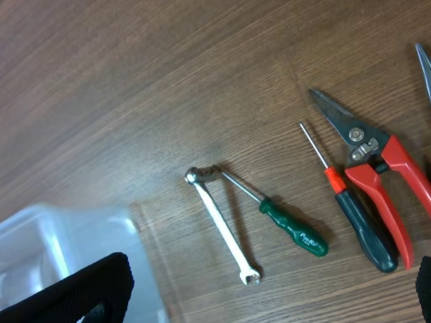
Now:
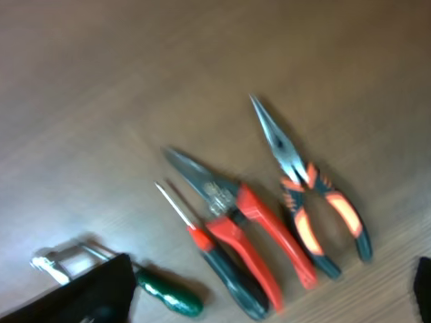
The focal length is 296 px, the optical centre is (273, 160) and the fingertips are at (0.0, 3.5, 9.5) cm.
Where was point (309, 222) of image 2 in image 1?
out of view
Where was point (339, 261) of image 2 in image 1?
out of view
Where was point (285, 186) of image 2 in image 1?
out of view
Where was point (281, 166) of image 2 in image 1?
out of view
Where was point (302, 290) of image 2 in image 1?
out of view
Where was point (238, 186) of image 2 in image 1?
[386, 136]
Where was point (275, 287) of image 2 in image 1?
[409, 244]
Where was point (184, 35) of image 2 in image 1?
out of view
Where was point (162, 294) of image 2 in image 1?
[292, 228]
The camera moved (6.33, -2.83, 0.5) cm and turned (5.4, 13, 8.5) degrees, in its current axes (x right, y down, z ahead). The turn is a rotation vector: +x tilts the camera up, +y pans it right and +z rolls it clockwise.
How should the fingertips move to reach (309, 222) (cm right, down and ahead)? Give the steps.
Match in image 1: out of view, so can't triangulate
Depth ≈ 24.4 cm
Right of the camera = (x − centre x) × depth / focal length = (309 − 273) × 24.4 / 296 = 3.0 cm
Down from the camera = (y − centre y) × depth / focal length = (222 − 160) × 24.4 / 296 = 5.1 cm
From the fingertips = (right, down, depth) − fingertips = (3.0, 5.1, 24.4) − (0.0, 3.5, 9.5) = (3.0, 1.6, 14.9) cm
Is that point where the fingertips would close? no
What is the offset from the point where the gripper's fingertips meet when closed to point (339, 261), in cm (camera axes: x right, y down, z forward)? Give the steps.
Match in image 1: out of view, so can't triangulate
Depth ≈ 25.3 cm
Right of the camera = (x − centre x) × depth / focal length = (339 − 273) × 25.3 / 296 = 5.6 cm
Down from the camera = (y − centre y) × depth / focal length = (261 − 160) × 25.3 / 296 = 8.6 cm
From the fingertips = (right, down, depth) − fingertips = (5.6, 8.6, 25.3) − (0.0, 3.5, 9.5) = (5.6, 5.1, 15.8) cm
Is that point where the fingertips would close? no
